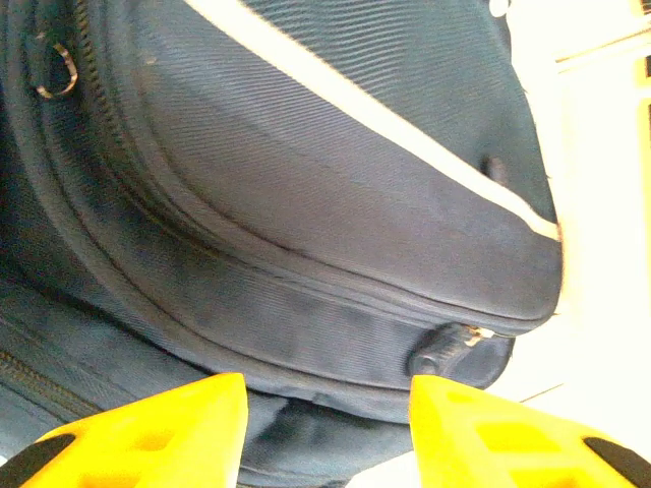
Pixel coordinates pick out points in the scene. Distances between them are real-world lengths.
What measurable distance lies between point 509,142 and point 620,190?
0.538 metres

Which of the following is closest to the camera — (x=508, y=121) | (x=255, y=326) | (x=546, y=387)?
(x=255, y=326)

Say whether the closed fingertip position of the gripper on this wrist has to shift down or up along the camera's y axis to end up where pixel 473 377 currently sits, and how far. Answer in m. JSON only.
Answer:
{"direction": "down", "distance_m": 0.029}

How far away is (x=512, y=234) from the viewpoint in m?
0.197

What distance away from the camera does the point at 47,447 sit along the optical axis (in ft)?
0.200

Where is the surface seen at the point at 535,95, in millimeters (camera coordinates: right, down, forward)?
(304, -217, 573)

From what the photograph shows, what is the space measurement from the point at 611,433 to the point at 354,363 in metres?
0.635

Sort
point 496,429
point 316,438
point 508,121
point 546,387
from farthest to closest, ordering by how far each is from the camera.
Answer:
point 546,387 > point 508,121 > point 316,438 > point 496,429

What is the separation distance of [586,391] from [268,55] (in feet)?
2.279

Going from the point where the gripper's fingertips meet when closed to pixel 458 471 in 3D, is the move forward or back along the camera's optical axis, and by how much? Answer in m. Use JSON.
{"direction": "back", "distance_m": 0.030}

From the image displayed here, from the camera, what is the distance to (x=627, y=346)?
57.6 centimetres

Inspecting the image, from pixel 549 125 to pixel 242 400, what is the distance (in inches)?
26.45

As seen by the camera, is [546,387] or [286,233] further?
[546,387]

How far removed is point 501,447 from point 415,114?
0.116m

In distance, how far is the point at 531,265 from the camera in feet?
0.670

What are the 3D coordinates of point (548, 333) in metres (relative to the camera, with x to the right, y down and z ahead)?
(0.311, 0.121, 0.552)

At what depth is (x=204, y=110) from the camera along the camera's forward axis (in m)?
0.094

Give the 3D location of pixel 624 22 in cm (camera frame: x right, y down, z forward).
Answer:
(45.2, -33.7, 60.1)

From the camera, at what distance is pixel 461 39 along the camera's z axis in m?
0.179

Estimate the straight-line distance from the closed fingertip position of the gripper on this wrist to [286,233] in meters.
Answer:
0.042

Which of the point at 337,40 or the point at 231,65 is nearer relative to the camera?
the point at 231,65

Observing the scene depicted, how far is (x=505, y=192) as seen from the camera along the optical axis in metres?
0.197

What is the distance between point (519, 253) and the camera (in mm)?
199

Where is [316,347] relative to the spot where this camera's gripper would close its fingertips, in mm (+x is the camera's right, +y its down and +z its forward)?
(-4, -1, 39)

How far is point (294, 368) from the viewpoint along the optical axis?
0.128 metres

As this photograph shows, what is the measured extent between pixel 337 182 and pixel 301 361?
2.27 inches

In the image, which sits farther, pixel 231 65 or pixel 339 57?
pixel 339 57
